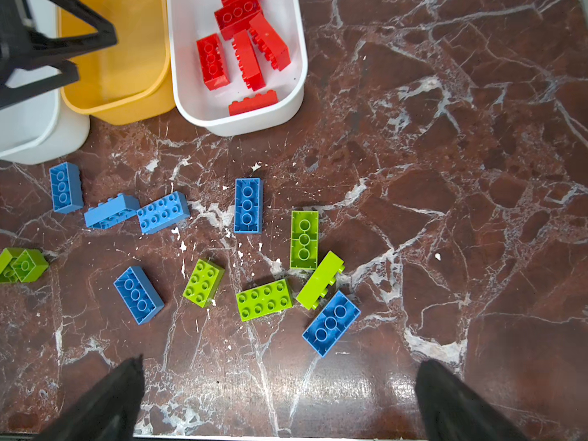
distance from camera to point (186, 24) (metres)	0.371
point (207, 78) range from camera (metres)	0.373
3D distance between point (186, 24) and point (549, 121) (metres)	0.463
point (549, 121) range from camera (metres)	0.331
